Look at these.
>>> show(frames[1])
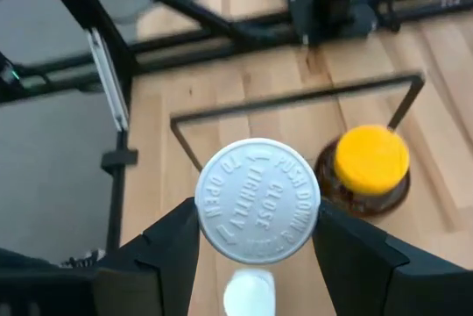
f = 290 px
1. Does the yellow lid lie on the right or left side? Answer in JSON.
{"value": "right"}
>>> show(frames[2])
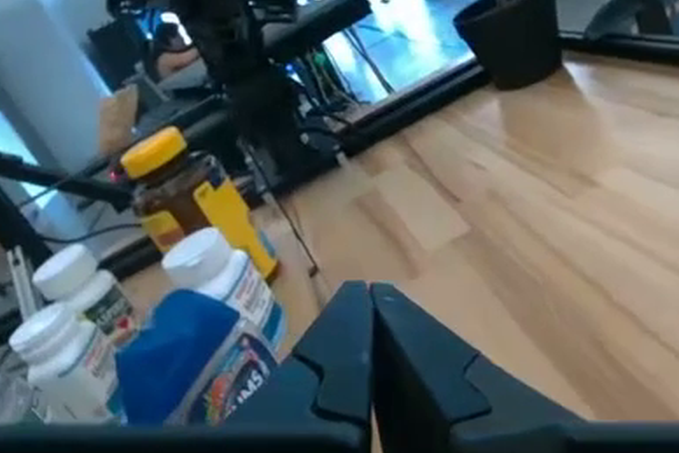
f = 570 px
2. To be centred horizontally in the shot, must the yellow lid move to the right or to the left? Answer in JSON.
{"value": "right"}
